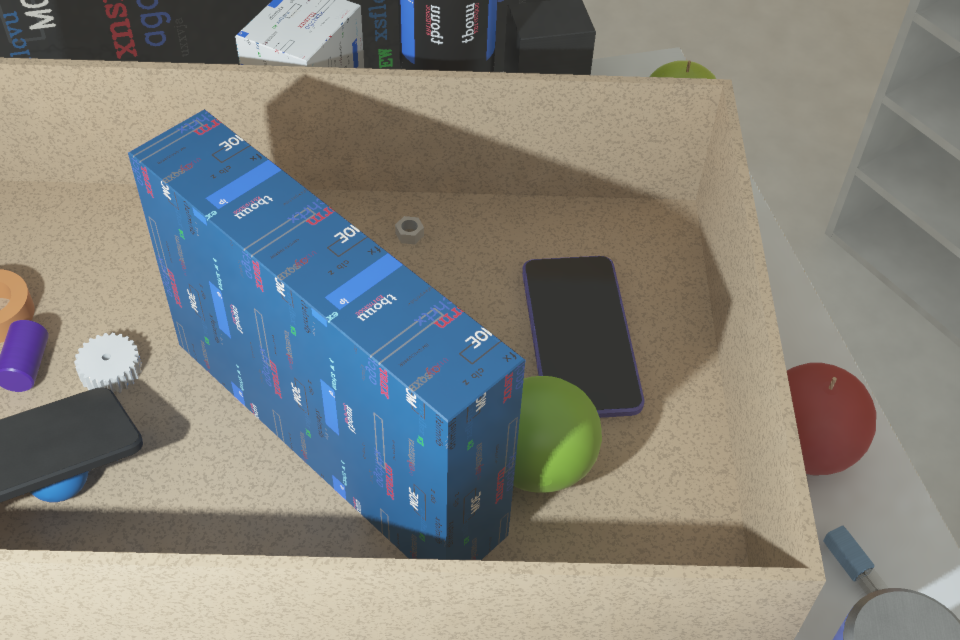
deeper object, the spot at (434, 360) vs the plug near (853, 559)	The plug near (853, 559)
the gear near (108, 362) distance from viewpoint	82.1 cm
the nut near (409, 224) camera depth	92.6 cm
the phone near (583, 330) depth	86.0 cm
the spot at (501, 28) depth value	140.1 cm
farther target (the spot at (25, 334), the spot at (118, 19))	The spot at (118, 19)
depth of the spot at (890, 244)	212.2 cm
larger camera distance the spot at (474, 29) or the spot at (850, 40)	The spot at (850, 40)
